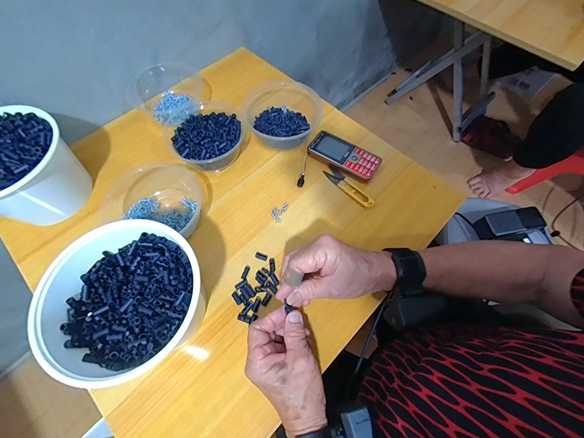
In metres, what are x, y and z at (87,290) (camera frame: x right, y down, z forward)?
(-0.247, 0.086, 0.326)

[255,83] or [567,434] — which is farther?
[255,83]

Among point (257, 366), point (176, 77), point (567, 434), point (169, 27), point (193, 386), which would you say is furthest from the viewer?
point (176, 77)

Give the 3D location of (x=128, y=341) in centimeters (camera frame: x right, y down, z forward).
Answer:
(-17.8, 13.3, 29.4)

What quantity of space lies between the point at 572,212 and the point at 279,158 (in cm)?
116.2

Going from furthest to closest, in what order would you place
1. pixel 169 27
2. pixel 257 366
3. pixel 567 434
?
pixel 169 27 → pixel 257 366 → pixel 567 434

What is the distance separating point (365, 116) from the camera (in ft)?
4.10

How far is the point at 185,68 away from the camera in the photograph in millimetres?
582

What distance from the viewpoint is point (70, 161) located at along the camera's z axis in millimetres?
438

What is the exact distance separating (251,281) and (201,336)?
99mm

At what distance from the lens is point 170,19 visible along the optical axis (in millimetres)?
505

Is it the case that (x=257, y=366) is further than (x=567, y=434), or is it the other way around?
(x=257, y=366)

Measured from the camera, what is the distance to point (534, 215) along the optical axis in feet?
2.08

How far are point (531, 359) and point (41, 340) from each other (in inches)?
18.09

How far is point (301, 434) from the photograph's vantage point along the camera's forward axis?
0.27 m

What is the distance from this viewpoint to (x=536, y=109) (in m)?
1.29

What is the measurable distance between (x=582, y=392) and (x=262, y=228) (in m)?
0.37

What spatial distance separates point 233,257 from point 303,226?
0.12 m

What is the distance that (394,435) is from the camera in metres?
0.27

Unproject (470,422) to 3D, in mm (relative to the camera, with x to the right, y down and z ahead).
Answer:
(153, 175, 232)

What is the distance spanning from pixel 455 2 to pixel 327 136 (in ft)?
2.62

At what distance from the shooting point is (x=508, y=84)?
1.29m

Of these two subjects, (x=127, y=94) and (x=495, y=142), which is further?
(x=495, y=142)
